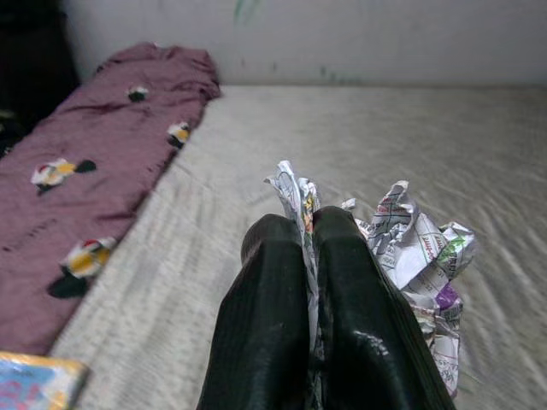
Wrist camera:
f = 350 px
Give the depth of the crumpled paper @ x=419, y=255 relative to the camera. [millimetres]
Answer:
104 millimetres.
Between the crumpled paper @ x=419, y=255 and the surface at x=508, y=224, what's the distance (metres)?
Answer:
0.685 metres.
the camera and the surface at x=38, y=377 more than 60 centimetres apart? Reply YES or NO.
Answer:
NO.
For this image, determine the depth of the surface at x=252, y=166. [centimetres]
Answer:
84.3 centimetres.
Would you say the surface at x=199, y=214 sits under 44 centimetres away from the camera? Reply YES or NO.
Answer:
NO.
